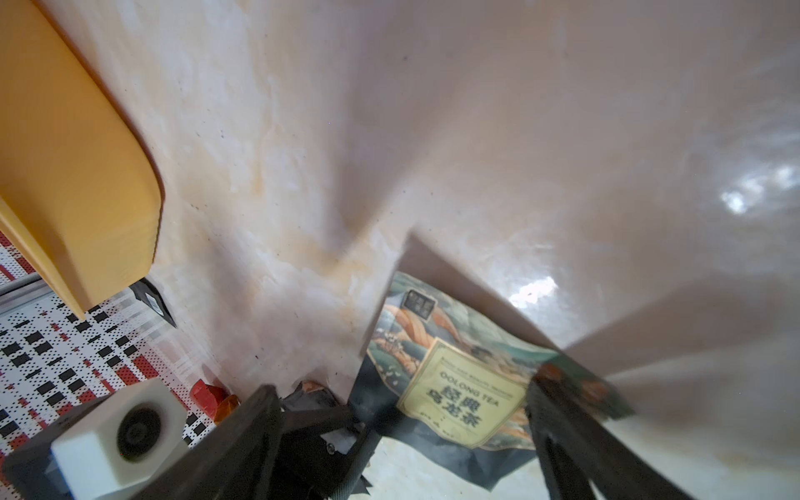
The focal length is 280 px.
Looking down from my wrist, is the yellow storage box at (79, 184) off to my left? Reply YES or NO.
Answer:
YES
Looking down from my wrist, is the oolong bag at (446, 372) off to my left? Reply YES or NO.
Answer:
NO
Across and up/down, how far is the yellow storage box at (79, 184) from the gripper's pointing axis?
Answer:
left: 16.5 cm, then up: 5.1 cm
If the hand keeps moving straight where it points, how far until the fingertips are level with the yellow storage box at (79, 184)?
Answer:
around 7.6 cm
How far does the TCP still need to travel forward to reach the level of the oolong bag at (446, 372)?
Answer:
around 1.5 cm
